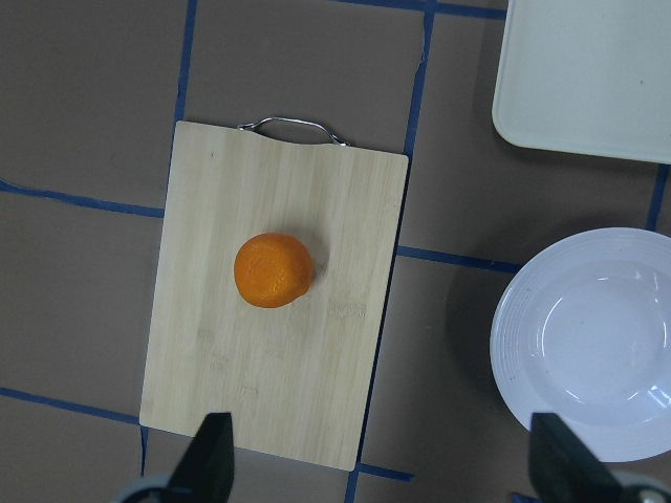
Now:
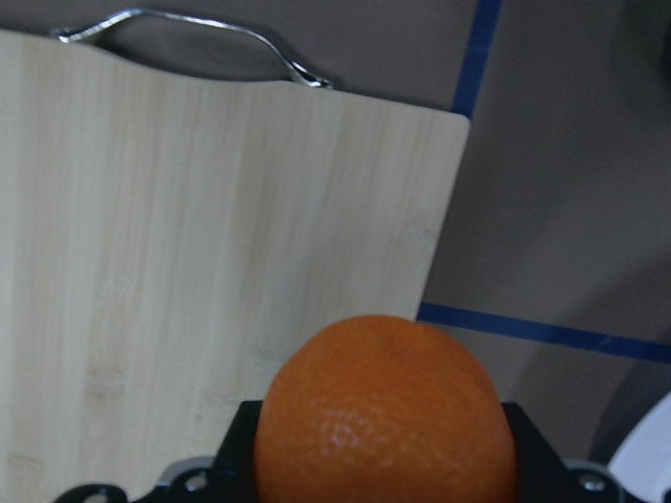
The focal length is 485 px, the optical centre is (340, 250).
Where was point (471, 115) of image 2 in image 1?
[411, 156]
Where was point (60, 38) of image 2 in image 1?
[240, 128]
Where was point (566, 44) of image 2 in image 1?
[447, 124]
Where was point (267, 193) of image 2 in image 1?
[324, 190]
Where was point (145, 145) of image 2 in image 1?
[271, 172]
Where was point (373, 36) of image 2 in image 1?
[367, 124]
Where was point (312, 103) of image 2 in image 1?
[342, 151]
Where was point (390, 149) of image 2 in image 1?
[376, 169]
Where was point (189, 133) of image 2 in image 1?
[290, 166]
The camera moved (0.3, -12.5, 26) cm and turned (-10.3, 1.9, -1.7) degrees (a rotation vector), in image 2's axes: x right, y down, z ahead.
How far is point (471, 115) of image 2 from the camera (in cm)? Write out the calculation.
In image 1: (411, 156)
Lens distortion: small
With the camera's turn undone = (411, 156) rotated by (10.3, -1.9, 1.7) degrees = (402, 64)
Shift in x = 402 - 471 = -69 px
Pixels from centre = 402 - 340 = 62 px
Depth = (focal length * move right - pixels from centre * move ahead) / shift = (485 * 0.3 - 62 * 26) / (-69) = (145.5 - 1612) / (-69) = -1466.5 / (-69) = 21.3 cm
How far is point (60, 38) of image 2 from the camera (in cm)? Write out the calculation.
In image 1: (240, 128)
Lens distortion: small
With the camera's turn undone = (240, 128) rotated by (10.3, -1.9, 1.7) degrees = (221, 25)
Shift in x = 221 - 60 = 161 px
Pixels from centre = 221 - 340 = -119 px
Depth = (focal length * move right - pixels from centre * move ahead) / shift = (485 * 0.3 - (-119) * 26) / 161 = (145.5 - (-3094)) / 161 = 3239.5 / 161 = 20.1 cm
